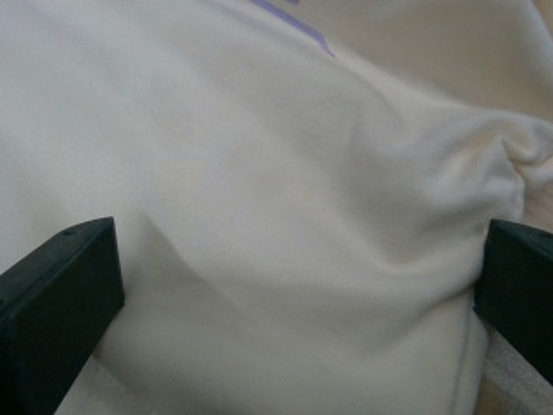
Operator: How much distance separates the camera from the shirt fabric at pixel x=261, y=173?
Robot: 112 mm
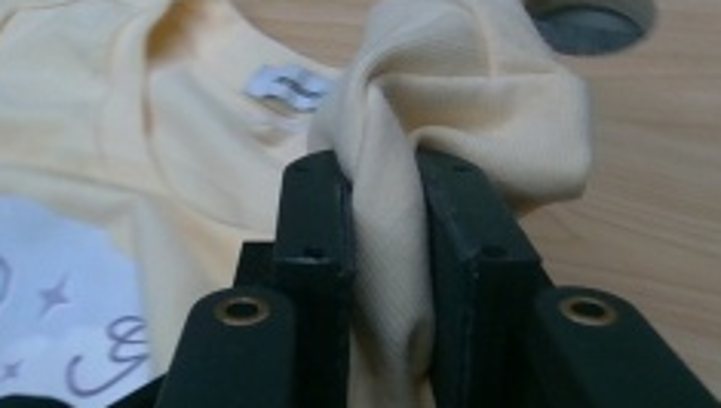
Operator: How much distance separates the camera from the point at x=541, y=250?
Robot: 200 mm
